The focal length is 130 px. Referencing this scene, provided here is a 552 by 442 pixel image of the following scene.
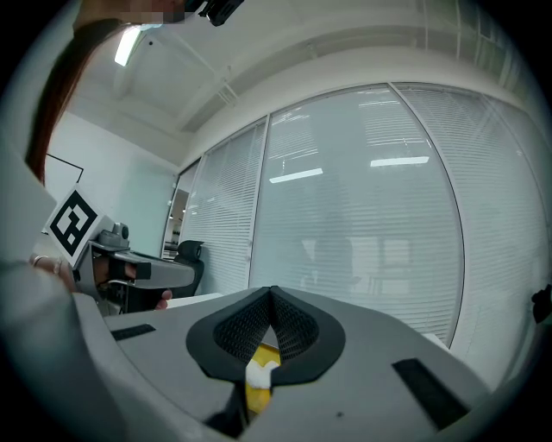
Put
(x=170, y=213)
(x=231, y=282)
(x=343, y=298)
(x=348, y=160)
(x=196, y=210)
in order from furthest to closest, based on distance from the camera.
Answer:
(x=170, y=213)
(x=196, y=210)
(x=231, y=282)
(x=348, y=160)
(x=343, y=298)

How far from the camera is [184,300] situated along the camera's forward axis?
549 millimetres

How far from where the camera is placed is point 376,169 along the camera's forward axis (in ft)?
1.68

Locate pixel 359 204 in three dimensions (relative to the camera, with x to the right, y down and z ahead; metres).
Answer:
(0.374, -0.073, 0.526)

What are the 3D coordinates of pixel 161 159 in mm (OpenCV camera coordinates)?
(-1946, -1040, 1675)

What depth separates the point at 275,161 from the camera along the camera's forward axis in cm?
84.0

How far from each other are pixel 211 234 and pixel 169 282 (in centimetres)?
96.9

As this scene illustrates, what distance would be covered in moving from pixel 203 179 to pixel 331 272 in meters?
1.49

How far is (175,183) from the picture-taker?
6.200ft

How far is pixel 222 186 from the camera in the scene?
1092mm

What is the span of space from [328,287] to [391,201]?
464 mm

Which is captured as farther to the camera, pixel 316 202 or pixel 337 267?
pixel 316 202

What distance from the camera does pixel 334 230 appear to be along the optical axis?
1.834 ft

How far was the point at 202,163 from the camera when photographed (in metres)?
1.46

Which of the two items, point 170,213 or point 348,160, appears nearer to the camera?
point 348,160

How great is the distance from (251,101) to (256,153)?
1.04m

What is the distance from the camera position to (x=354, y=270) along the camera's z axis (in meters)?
0.47
